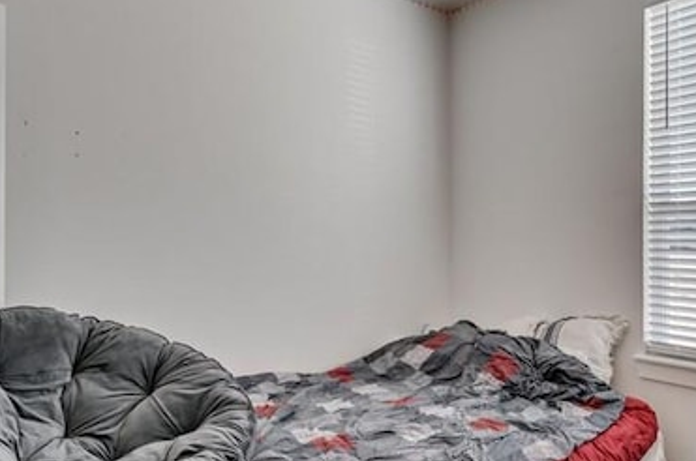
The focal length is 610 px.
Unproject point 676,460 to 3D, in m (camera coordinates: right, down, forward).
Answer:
(1.43, 1.00, 2.63)

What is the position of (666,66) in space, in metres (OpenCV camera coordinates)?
(1.42, -0.73, 2.72)

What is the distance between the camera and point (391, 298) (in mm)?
3527

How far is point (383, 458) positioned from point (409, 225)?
1857mm

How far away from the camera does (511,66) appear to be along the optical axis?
341 cm

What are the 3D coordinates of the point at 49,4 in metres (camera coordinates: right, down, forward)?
(-1.16, -0.88, 2.41)

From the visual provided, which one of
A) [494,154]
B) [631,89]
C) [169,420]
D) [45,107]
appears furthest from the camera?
[494,154]

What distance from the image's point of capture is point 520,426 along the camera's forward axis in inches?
88.9

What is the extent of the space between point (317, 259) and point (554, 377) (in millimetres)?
1299

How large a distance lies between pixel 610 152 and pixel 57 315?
2.48 m

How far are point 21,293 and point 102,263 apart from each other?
0.32 metres

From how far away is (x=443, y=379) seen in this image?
9.40 ft

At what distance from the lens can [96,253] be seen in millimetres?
2503

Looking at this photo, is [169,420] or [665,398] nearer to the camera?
[169,420]

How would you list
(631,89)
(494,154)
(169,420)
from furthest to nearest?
(494,154) → (631,89) → (169,420)

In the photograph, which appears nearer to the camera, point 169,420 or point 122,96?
point 169,420

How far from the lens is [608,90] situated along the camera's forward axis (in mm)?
2919

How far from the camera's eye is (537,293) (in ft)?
10.6

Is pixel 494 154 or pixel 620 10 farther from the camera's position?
pixel 494 154

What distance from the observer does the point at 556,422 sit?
2.30 m

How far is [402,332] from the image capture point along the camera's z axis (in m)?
3.58

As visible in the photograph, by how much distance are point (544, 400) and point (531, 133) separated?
145 cm

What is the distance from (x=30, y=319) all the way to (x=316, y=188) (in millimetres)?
1573
